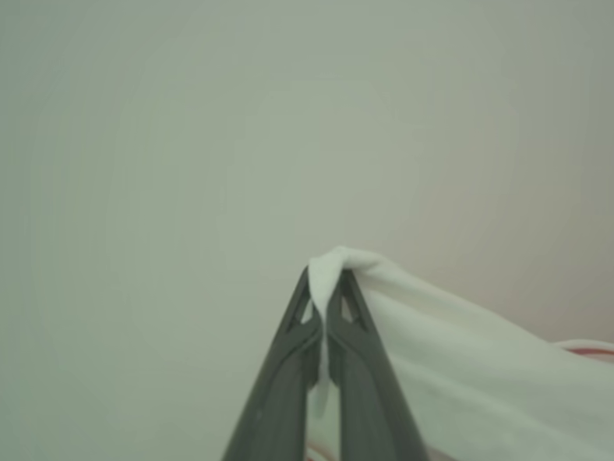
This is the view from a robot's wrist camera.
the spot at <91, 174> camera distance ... 294mm
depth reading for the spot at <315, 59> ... 302mm
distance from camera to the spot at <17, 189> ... 287mm
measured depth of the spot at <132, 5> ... 287mm
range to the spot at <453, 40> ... 311mm
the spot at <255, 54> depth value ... 297mm
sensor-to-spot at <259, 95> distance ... 299mm
